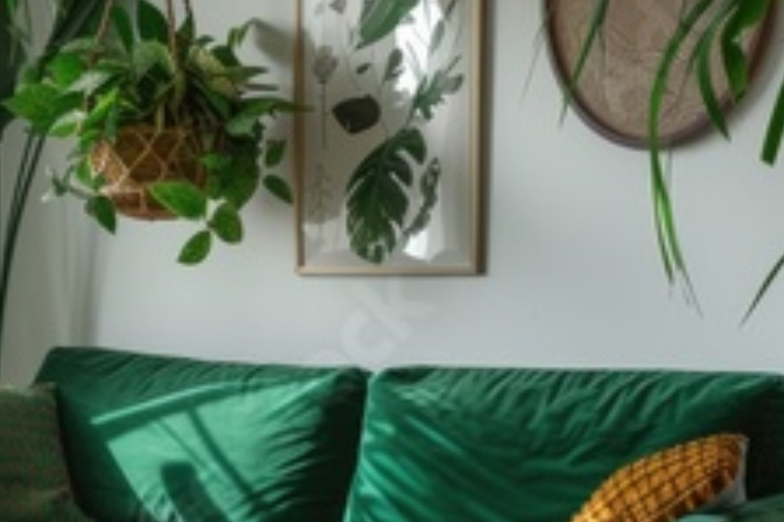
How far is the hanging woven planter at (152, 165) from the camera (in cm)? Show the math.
Edges: (92, 169), (200, 169)
Actual size: about 23.1 cm
Size in the image = 200 - 92 = 108 px
Focal length: about 1510 px
Depth = focal length * actual size / size in the image = 1510 * 23.1 / 108 = 323.0 cm
